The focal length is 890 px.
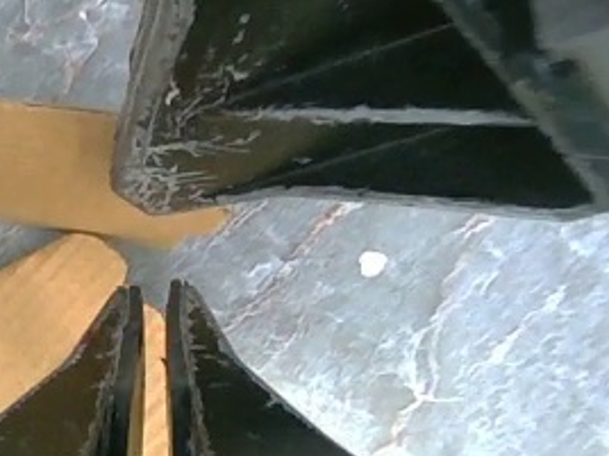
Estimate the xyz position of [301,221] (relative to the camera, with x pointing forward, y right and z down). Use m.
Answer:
(0.237, -0.002, -0.002)

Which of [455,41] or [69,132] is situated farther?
[69,132]

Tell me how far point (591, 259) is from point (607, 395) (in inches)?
1.44

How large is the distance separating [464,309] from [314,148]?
12.6cm

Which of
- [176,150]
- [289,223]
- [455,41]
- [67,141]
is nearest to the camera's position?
[455,41]

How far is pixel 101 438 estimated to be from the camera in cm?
8.5

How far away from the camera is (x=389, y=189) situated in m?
0.131

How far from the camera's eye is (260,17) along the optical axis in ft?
0.311

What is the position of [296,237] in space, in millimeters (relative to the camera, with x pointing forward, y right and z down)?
(236, -3, 2)

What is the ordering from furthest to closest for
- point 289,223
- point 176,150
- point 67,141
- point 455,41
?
point 289,223
point 67,141
point 176,150
point 455,41

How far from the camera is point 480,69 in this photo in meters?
0.103

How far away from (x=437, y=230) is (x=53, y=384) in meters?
0.162

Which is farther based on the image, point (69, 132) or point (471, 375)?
point (471, 375)

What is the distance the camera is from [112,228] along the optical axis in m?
0.203

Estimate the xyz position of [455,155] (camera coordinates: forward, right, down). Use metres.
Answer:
(0.124, 0.020, -0.010)

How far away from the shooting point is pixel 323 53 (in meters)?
0.108

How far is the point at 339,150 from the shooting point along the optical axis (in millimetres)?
130

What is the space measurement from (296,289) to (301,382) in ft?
0.077

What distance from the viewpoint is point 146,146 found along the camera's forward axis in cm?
12.7

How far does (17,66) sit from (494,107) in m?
0.157

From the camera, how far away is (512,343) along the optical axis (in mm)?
246

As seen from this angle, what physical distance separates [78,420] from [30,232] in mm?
136
